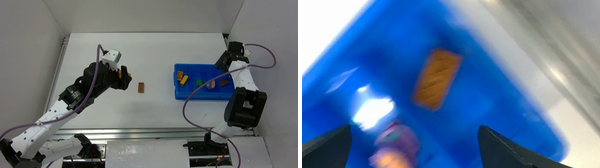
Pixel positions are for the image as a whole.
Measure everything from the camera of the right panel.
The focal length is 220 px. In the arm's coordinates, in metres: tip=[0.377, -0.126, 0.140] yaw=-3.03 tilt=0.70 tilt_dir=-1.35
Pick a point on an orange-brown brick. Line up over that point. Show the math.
Orange-brown brick: pixel (436, 78)
Spot straight below the gripper: (425, 103)
Gap right in the image ≈ 0.012 m
Gap up in the image ≈ 0.028 m
Image right, in the arm's axes = (cos(yaw), sin(yaw)) = (cos(-3.03), sin(-3.03)) = (-0.994, -0.111)
Image up, in the arm's axes = (-sin(yaw), cos(yaw)) = (0.111, -0.994)
Move = gap right × image right + gap up × image up = 0.012 × (-0.994, -0.111) + 0.028 × (0.111, -0.994) = (-0.009, -0.029) m
Goal = tip + move = (0.377, -0.126) + (-0.009, -0.029) = (0.368, -0.155) m
Length of the move = √((-0.009)² + (-0.029)²) = 0.030 m
Lined up already (within 0.02 m)? 0.030 ≥ 0.02, so no
